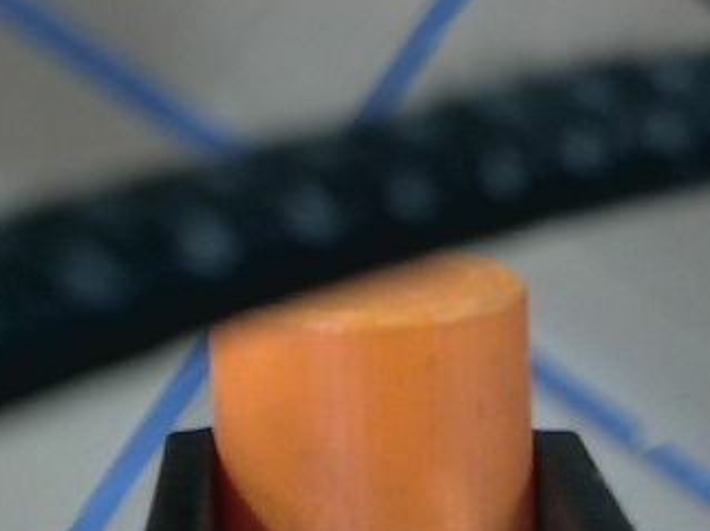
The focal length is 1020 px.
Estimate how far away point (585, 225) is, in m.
0.355
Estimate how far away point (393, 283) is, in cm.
14.3
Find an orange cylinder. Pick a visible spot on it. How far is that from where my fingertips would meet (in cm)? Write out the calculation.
Where the fingertips would meet: pixel (369, 489), depth ≈ 16.0 cm
Orange cylinder: pixel (375, 448), depth ≈ 13.2 cm
Forward = object depth - fingertip depth = 13.2 - 16.0 = -2.8 cm
Right of the fingertips ≈ -0.1 cm
Down from the fingertips ≈ -1.6 cm
Total distance = √(forward² + right² + down²) = √((-2.8)² + (-0.1)² + (-1.6)²) = 3.2 cm
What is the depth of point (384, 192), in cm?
27.1
